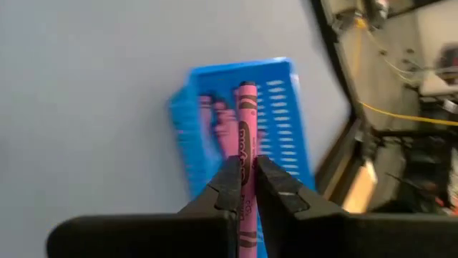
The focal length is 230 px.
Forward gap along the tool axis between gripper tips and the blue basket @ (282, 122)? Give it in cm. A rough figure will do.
Around 12 cm
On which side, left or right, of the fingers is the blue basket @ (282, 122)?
Right
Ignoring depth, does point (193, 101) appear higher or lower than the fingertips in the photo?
Higher
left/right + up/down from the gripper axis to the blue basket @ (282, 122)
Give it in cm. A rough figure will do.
Right: 4 cm / down: 2 cm
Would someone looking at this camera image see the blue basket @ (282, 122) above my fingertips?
Yes
